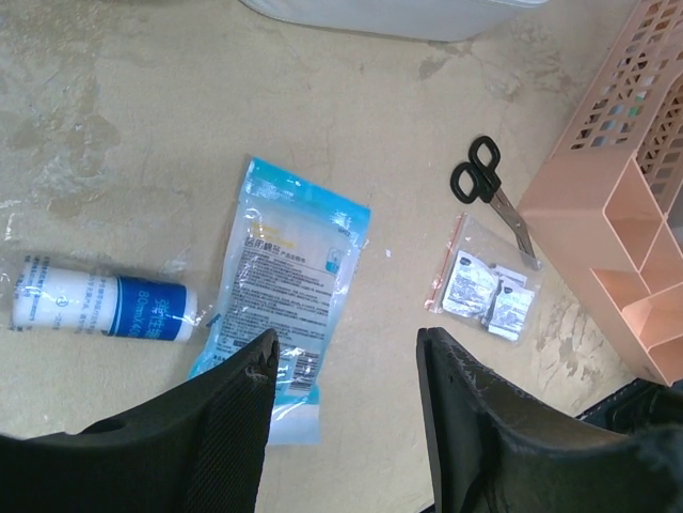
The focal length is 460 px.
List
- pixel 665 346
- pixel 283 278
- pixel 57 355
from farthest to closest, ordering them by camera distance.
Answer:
pixel 665 346
pixel 283 278
pixel 57 355

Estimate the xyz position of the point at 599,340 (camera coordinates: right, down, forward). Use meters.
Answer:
(0.302, 0.098, 0.510)

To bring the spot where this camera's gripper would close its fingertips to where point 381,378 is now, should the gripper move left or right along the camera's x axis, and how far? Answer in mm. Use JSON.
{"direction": "right", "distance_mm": 27}

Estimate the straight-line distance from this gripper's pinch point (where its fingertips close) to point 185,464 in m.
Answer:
0.08

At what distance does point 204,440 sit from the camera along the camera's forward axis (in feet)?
0.25

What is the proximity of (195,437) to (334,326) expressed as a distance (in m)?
0.24

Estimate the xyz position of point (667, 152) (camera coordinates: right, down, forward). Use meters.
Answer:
(0.333, -0.106, 0.438)

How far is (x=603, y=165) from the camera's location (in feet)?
1.23

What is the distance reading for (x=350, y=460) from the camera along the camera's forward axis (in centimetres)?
35.3

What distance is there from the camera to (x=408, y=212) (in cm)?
36.2

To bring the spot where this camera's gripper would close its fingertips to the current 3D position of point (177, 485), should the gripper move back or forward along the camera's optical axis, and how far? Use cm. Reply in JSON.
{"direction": "back", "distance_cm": 8.0}

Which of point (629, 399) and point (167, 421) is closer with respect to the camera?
point (167, 421)

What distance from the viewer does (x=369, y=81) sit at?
0.34m

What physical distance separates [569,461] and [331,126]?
30.5 centimetres

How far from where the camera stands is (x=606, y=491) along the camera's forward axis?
3.9 centimetres

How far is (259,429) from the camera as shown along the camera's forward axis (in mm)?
114

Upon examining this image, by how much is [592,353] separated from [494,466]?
0.52m

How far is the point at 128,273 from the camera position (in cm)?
27.0

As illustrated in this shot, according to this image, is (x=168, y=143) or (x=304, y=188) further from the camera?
(x=304, y=188)

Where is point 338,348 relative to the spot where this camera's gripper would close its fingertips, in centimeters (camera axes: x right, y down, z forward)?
(-0.7, 4.2, 19.2)

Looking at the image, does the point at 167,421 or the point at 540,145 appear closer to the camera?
the point at 167,421

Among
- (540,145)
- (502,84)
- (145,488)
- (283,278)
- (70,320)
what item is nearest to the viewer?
(145,488)

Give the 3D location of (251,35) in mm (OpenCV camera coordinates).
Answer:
(-56, -138, 292)

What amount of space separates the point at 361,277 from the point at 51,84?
21.7 centimetres

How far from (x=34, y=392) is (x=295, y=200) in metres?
0.18

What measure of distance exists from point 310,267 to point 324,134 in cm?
9.3

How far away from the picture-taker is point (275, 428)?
0.971 ft
